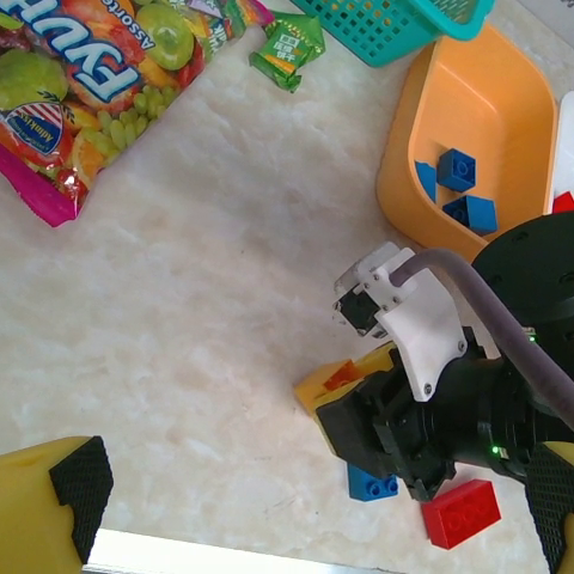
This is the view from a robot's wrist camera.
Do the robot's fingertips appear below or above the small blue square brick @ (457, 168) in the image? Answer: In the image, the robot's fingertips are below the small blue square brick @ (457, 168).
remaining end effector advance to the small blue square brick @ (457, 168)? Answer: Looks like 393mm.
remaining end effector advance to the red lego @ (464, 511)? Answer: Looks like 191mm.
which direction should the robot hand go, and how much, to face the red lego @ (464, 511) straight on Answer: Slide 118mm right and 251mm down.
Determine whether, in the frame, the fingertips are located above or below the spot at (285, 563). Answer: The fingertips appear above the spot at (285, 563) in the frame.
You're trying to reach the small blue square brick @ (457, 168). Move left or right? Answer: Going by the photo, right.
